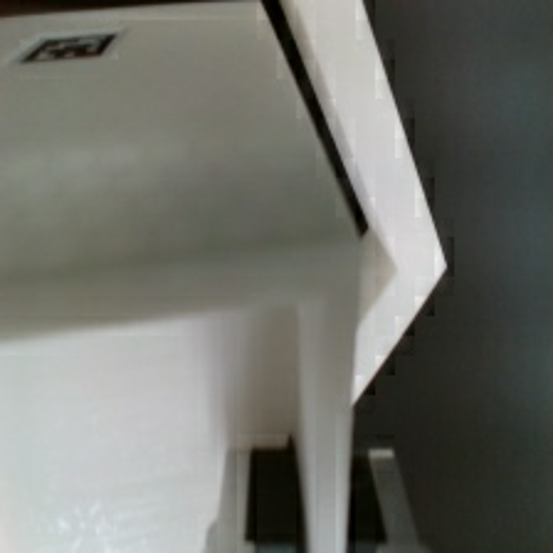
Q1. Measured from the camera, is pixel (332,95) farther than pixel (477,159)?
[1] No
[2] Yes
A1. 1

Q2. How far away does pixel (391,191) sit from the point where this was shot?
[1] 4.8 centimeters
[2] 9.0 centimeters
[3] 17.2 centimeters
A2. 3

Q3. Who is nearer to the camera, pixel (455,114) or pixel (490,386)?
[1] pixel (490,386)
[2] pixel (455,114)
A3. 2

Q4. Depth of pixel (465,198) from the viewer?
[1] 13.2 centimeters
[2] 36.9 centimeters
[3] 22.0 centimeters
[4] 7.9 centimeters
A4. 3

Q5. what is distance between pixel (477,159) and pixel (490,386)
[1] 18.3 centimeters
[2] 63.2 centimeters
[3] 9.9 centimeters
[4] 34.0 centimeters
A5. 3

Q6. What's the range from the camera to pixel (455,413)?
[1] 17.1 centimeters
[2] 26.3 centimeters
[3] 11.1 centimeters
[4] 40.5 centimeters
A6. 2

